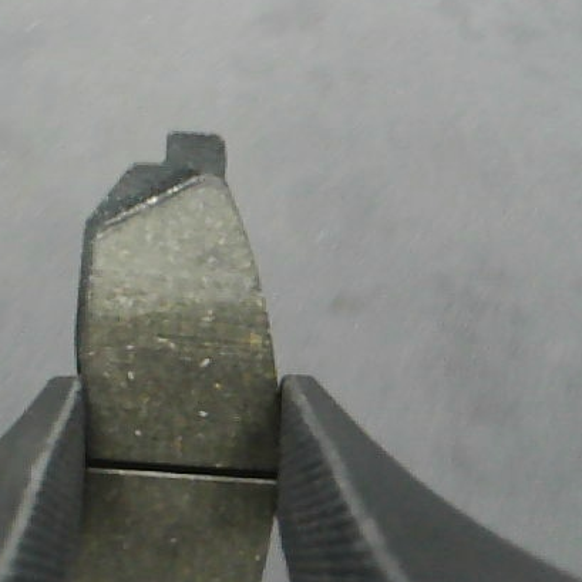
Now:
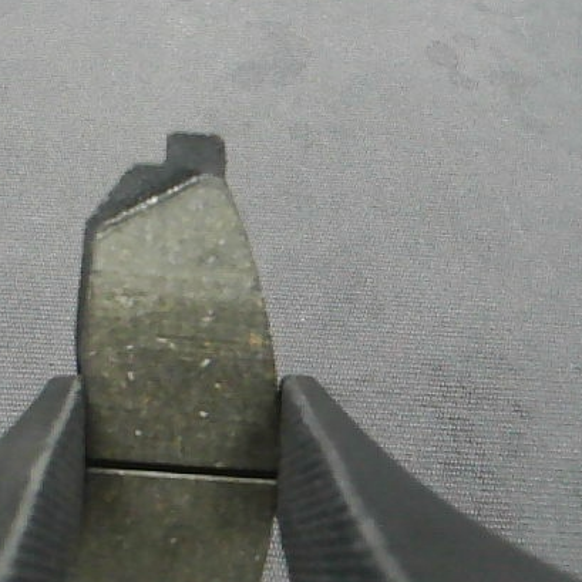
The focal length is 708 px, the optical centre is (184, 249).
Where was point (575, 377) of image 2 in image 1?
[569, 291]
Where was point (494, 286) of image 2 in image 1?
[496, 212]
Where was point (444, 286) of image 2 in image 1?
[450, 212]
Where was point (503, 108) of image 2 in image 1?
[509, 57]
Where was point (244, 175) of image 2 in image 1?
[265, 113]
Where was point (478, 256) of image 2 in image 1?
[483, 186]
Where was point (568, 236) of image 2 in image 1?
[567, 170]
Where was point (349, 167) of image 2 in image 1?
[364, 107]
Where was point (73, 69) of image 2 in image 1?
[106, 17]
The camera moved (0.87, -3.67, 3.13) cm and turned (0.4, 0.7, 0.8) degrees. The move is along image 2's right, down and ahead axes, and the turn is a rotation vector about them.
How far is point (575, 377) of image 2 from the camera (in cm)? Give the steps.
Same point in image 1: (569, 291)
Lens distortion: small
Corrected for the turn = (569, 291) rotated by (-0.4, -0.7, -0.8) degrees = (559, 290)
Disparity in y = 290 - 377 = -87 px
Pixels from centre = 290 - 249 = 41 px
Depth = (focal length · move down - pixels from centre · move ahead) / disparity = (708 · (-3.67) - 41 · 3.13) / (-87) = (-2598.36 - 128.33) / (-87) = -2726.69 / (-87) = 31.3 cm
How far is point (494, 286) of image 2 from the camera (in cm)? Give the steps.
Same point in image 1: (496, 212)
Lens distortion: small
Corrected for the turn = (496, 212) rotated by (-0.4, -0.7, -0.8) degrees = (485, 213)
Disparity in y = 213 - 286 = -73 px
Pixels from centre = 213 - 249 = -36 px
Depth = (focal length · move down - pixels from centre · move ahead) / disparity = (708 · (-3.67) - (-36) · 3.13) / (-73) = (-2598.36 - (-112.68)) / (-73) = -2485.68 / (-73) = 34.1 cm
